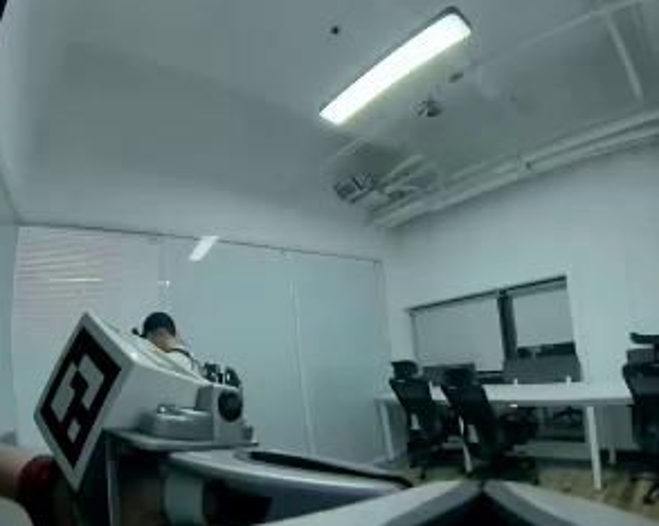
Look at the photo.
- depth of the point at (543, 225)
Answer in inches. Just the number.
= 108.1
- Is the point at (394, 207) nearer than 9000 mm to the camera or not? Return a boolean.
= True
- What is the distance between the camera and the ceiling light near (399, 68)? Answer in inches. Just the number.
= 75.9
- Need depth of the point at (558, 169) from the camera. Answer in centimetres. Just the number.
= 267.6
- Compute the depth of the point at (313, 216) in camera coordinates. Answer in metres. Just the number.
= 3.819
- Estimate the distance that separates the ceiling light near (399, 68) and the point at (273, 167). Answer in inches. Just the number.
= 80.3
